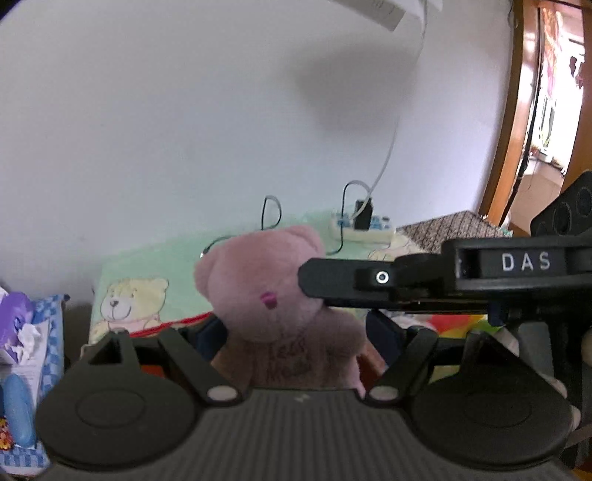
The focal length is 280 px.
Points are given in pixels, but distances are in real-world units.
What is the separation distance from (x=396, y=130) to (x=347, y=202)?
27.5 cm

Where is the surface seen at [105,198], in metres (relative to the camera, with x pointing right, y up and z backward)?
(-0.428, 0.104, -0.468)

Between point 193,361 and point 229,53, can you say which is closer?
point 193,361

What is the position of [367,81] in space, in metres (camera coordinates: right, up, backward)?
(0.166, 0.441, -0.624)

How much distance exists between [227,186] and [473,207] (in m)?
1.271

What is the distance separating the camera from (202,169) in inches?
21.92

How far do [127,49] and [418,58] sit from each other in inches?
30.65

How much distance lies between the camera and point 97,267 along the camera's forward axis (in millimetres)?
523

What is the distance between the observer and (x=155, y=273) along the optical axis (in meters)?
0.515

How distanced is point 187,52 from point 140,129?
0.180 m

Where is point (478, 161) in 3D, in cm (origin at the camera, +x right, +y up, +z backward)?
(82.5, 40.6, -108.4)

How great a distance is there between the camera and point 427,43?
2.049ft

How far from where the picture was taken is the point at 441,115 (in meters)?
0.819

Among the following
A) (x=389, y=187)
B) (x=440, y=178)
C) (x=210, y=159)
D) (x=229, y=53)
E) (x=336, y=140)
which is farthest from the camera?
(x=440, y=178)

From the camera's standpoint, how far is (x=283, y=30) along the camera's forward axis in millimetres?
457

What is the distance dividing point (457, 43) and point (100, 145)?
112.2 centimetres

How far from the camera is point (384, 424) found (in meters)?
0.048

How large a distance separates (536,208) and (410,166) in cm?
188.5

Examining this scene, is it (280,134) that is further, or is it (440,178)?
(440,178)

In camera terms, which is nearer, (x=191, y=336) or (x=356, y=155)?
(x=191, y=336)

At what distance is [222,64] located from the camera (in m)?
0.450

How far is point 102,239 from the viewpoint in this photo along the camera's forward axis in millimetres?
504

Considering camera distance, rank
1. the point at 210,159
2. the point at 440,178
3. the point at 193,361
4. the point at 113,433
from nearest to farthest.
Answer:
the point at 113,433 → the point at 193,361 → the point at 210,159 → the point at 440,178
